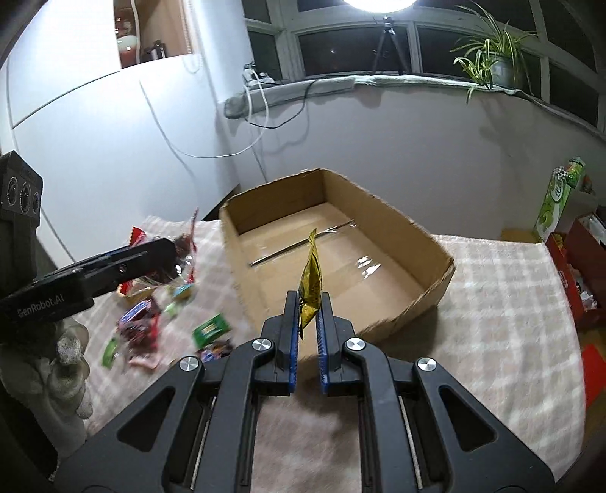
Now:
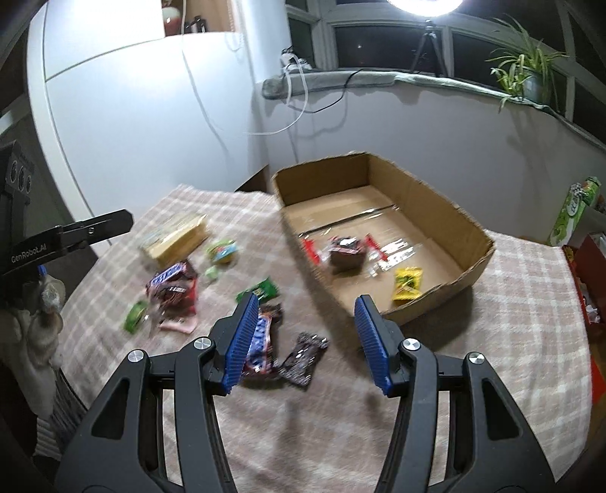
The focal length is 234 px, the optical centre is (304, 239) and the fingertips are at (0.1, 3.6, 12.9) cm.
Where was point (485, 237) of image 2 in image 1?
[444, 253]
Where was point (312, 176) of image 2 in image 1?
[266, 200]
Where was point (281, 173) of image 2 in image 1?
[231, 202]
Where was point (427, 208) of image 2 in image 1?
[382, 223]
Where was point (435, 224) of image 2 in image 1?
[393, 240]
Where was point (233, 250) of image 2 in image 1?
[190, 284]
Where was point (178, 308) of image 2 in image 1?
[143, 345]
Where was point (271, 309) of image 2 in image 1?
[221, 345]
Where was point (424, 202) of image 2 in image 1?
[379, 218]
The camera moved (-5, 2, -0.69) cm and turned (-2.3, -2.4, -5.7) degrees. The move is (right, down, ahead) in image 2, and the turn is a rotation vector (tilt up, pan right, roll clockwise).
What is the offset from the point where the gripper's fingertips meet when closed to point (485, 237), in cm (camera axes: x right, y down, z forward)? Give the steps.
Match in image 1: (444, 253)
Lens distortion: too large to triangulate
Depth by eye: about 17.7 cm
Right of the camera: about 17.6 cm
Down from the camera: about -0.3 cm
From the fingertips = (right, down, depth) - fingertips = (17.6, -0.3, 17.7) - (0.1, 3.6, 12.9) = (17.5, -3.9, 4.8) cm
If I closed now, would that point be between the fingertips? no
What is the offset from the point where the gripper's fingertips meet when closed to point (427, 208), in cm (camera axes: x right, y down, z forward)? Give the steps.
Match in image 1: (382, 223)
Lens distortion: too large to triangulate
Depth by eye: about 26.2 cm
Right of the camera: about 15.3 cm
Down from the camera: about -4.0 cm
From the fingertips = (right, down, depth) - fingertips = (15.3, -4.0, 26.2) - (0.1, 3.6, 12.9) = (15.2, -7.6, 13.3) cm
If I closed now, would that point be between the fingertips? no
